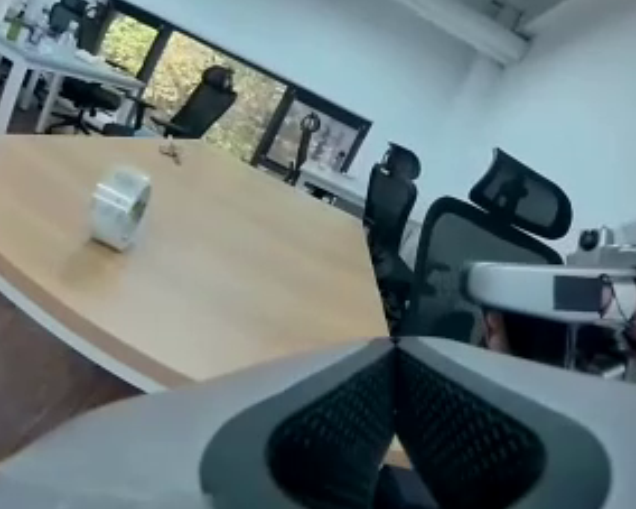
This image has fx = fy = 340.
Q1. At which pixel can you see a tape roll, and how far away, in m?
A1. (122, 209), 0.39 m

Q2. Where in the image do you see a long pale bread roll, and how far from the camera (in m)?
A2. This image doesn't seem to have a long pale bread roll in it.

